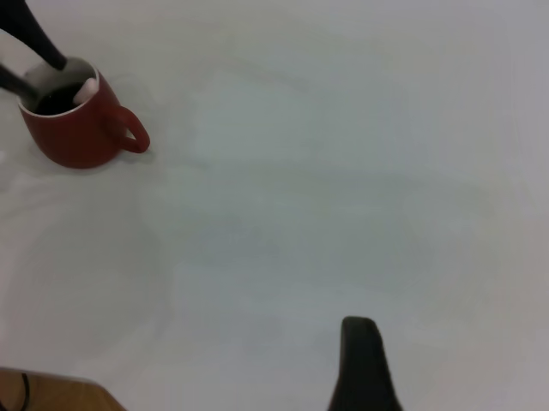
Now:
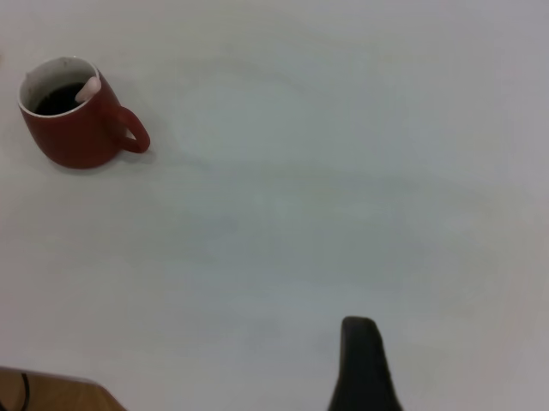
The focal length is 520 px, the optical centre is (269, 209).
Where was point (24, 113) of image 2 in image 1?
[23, 113]
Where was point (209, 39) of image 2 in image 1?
[209, 39]
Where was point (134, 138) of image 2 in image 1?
[134, 138]
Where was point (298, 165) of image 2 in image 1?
[297, 165]
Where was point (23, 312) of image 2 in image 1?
[23, 311]
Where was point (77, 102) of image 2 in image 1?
[76, 102]
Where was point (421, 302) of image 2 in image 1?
[421, 302]
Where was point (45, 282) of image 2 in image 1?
[44, 282]
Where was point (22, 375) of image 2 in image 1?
[22, 375]
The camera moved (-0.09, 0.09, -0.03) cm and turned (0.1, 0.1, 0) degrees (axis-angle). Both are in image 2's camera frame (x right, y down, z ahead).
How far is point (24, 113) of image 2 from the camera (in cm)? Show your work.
In image 1: (23, 113)
Lens distortion: small
Without the rotation = (23, 113) rotated by (-0.1, -0.1, 0) degrees = (22, 114)
Shift in x = 22 - 24 = -2 px, too small to triangulate
Depth ≈ 50.7 cm
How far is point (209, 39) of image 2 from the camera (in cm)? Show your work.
In image 1: (209, 39)
Lens distortion: small
Without the rotation = (209, 39) rotated by (-0.1, -0.1, 0) degrees = (208, 40)
Shift in x = 208 - 209 = -1 px, too small to triangulate
Depth ≈ 68.3 cm
